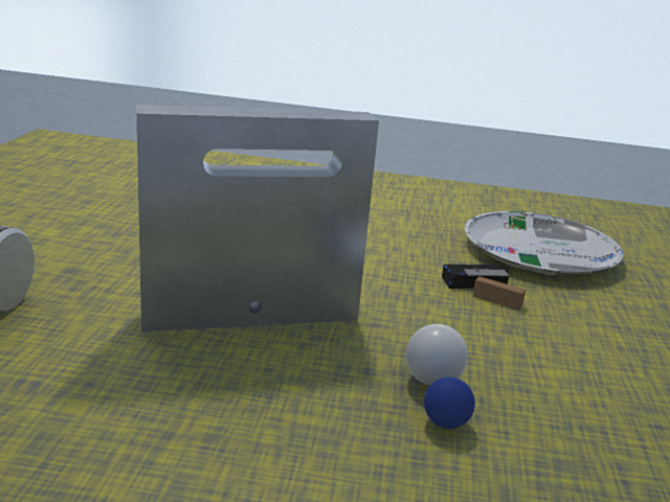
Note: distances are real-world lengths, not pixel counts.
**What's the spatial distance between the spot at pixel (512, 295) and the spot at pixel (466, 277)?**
62 mm

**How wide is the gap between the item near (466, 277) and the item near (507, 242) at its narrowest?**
16 mm

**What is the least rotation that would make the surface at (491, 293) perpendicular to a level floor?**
0 degrees

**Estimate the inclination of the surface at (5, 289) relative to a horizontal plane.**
90 degrees

